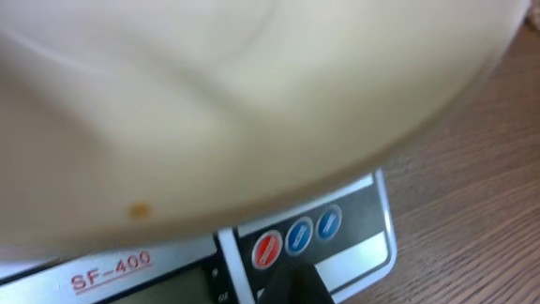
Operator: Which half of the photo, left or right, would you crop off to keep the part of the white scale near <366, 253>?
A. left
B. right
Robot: A. left
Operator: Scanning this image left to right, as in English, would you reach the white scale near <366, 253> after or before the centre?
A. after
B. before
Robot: A. after
